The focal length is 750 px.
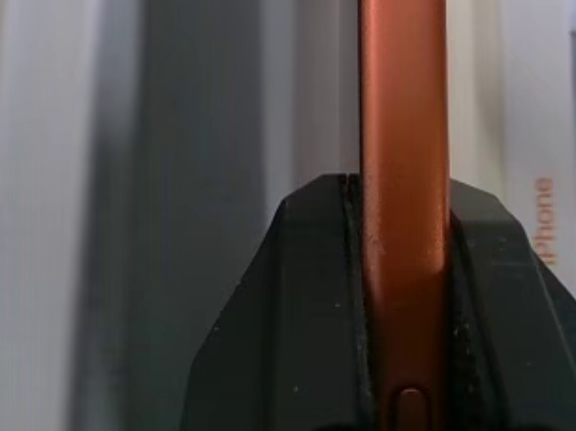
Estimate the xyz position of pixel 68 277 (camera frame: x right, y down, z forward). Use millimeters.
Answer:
(-31, 9, 108)

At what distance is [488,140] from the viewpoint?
0.851 feet

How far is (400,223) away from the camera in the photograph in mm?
71

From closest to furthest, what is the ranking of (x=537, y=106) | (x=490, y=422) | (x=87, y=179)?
1. (x=490, y=422)
2. (x=87, y=179)
3. (x=537, y=106)

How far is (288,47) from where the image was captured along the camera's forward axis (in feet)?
0.532

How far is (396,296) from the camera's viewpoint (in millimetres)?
72

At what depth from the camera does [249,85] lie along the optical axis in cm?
15.0

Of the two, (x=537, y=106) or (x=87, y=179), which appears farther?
(x=537, y=106)

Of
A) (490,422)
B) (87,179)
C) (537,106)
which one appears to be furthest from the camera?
(537,106)

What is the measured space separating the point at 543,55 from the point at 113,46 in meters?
0.208

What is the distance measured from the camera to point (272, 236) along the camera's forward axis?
0.260ft

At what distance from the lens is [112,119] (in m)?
0.112

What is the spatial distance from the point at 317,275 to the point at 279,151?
3.51 inches

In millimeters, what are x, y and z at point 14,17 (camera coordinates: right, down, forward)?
(-40, -29, 106)

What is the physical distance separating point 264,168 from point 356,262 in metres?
0.081

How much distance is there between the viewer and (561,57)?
27.5 centimetres

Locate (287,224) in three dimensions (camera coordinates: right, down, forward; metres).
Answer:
(0.000, 0.001, 0.079)

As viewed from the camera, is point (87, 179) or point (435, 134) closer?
point (435, 134)

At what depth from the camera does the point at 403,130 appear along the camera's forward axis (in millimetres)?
71
